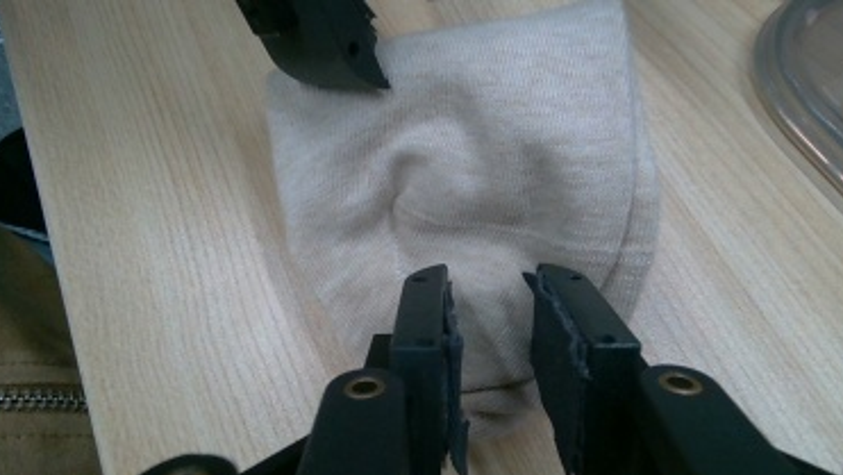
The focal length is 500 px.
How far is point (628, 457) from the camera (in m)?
0.067
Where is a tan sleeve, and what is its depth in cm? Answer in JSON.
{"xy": [10, 382], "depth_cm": 14.1}
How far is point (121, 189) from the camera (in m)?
0.140
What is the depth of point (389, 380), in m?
0.063
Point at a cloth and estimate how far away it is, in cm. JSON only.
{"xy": [469, 171], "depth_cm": 10.1}
